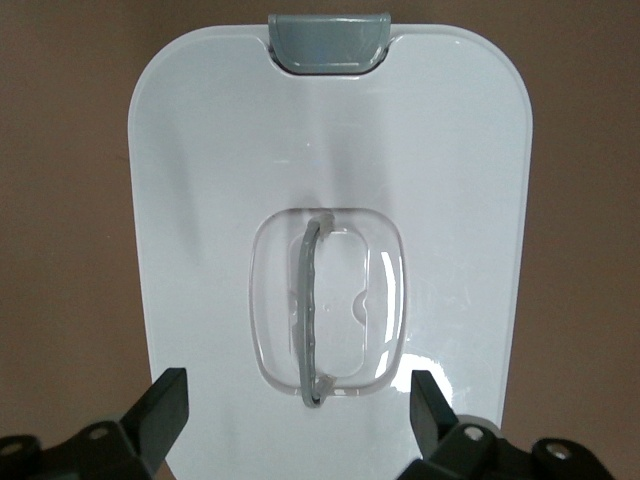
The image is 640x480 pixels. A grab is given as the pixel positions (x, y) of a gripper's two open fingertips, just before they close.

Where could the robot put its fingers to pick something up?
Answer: [[281, 315], [332, 313]]

